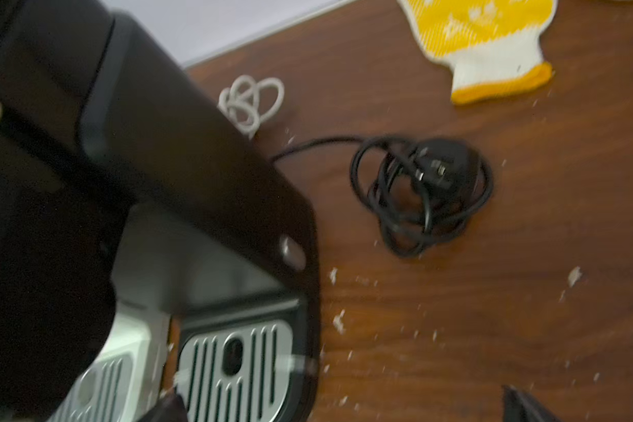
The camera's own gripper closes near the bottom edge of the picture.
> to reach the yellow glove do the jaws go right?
yes
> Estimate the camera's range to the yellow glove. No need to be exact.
roughly 33 centimetres
